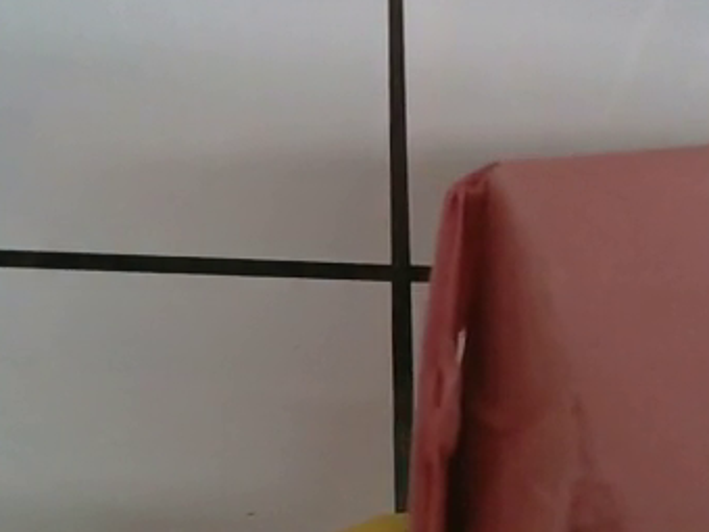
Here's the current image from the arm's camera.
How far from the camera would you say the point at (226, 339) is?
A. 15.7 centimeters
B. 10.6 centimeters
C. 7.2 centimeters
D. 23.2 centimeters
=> A. 15.7 centimeters
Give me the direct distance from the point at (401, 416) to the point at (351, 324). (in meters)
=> 0.021 meters
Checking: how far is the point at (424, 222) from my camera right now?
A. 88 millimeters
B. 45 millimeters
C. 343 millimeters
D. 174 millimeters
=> D. 174 millimeters
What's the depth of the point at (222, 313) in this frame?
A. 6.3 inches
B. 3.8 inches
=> A. 6.3 inches
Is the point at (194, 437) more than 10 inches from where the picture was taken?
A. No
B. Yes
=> A. No
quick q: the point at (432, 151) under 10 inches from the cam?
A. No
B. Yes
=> B. Yes
